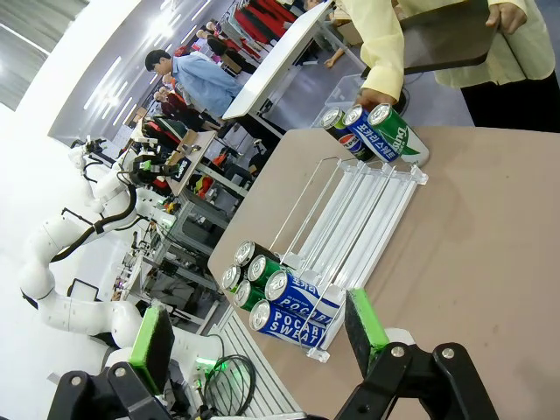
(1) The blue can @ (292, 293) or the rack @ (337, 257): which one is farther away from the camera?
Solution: The rack
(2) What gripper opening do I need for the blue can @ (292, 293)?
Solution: 51mm
